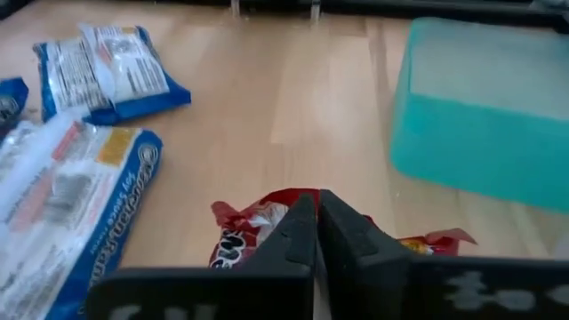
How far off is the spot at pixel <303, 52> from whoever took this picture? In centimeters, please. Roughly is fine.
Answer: 33 cm
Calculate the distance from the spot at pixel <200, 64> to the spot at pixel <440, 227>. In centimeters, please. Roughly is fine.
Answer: 27 cm
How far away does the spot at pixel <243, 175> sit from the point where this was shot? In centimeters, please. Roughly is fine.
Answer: 22 cm
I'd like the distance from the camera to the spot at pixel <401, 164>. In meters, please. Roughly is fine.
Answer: 0.21 m
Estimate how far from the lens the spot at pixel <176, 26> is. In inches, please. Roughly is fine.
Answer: 14 in
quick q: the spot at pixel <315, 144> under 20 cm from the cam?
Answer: nope
